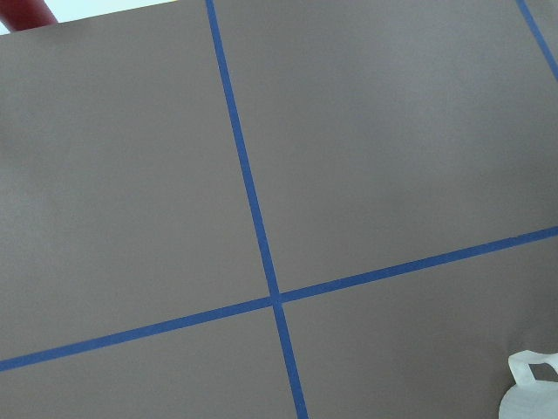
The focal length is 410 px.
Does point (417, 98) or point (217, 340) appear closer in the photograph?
point (217, 340)

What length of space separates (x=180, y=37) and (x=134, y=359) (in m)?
0.381

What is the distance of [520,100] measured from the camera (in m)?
0.486

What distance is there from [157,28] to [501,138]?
1.449ft

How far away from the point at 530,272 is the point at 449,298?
93 mm

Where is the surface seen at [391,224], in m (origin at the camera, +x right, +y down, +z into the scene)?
(0.122, 0.014, 0.443)

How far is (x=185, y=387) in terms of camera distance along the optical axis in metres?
0.396

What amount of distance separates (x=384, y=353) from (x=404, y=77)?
32.3 centimetres

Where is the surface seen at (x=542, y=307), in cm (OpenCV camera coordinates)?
(27.3, 9.9, 41.8)

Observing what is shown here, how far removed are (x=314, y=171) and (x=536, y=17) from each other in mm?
362

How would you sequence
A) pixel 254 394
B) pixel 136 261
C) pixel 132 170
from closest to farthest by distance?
pixel 254 394, pixel 136 261, pixel 132 170

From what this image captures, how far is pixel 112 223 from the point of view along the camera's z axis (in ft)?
1.450

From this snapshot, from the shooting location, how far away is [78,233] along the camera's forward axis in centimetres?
43.9

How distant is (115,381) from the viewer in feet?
1.302

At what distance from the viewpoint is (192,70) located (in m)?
0.497

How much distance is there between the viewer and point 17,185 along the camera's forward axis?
454 millimetres

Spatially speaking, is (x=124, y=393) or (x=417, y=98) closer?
(x=124, y=393)

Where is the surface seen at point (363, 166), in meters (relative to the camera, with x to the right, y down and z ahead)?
(0.095, -0.052, 0.462)

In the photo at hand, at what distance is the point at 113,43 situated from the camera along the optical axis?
0.508 meters

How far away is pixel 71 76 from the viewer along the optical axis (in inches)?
19.46

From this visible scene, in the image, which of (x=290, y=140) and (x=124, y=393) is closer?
(x=124, y=393)

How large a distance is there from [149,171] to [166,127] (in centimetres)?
5.7

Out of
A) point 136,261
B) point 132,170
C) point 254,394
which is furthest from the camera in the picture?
point 132,170
